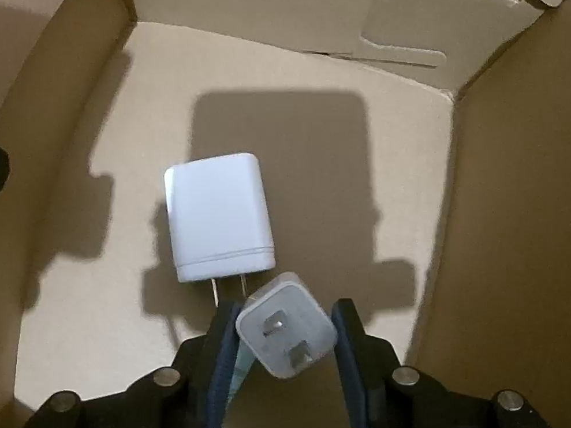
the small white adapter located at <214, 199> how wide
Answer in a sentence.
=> To fit around the small white adapter located at <214, 199>, the fingers should spread 4.2 cm.
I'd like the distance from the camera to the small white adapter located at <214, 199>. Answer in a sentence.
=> In this image, the depth of the small white adapter located at <214, 199> is roughly 14.4 cm.
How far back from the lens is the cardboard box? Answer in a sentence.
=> The camera sees the cardboard box at a depth of 18.2 cm.
